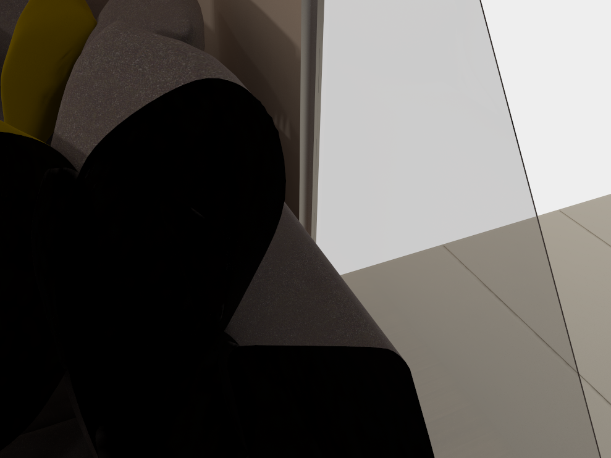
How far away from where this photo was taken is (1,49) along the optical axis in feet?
6.38

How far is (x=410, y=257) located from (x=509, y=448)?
1.44ft

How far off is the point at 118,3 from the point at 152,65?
0.71 m

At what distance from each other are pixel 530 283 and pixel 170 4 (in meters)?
1.03

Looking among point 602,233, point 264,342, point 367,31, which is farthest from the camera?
point 602,233

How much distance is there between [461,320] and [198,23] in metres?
0.90

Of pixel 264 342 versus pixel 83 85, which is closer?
pixel 264 342

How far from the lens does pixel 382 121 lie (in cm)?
123

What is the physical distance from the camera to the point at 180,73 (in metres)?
0.89

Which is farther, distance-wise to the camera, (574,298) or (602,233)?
(602,233)

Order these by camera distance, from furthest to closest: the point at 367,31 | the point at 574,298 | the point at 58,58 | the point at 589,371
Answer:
the point at 574,298 → the point at 589,371 → the point at 58,58 → the point at 367,31

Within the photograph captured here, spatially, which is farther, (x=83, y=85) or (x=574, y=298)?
(x=574, y=298)

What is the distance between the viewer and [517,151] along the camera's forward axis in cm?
87

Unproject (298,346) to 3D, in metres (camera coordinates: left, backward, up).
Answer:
(0.02, -1.43, -0.31)

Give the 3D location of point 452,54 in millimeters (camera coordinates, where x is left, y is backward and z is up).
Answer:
(-257, -958, 306)

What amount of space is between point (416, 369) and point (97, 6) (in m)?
2.05

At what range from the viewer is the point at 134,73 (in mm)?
928

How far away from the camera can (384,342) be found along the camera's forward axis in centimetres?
88

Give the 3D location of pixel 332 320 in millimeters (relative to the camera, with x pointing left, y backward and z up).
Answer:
(-44, -912, -152)

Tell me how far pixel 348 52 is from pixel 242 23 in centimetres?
66

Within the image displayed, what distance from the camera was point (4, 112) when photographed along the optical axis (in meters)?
1.66

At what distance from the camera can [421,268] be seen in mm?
1226

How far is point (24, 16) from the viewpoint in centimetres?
170
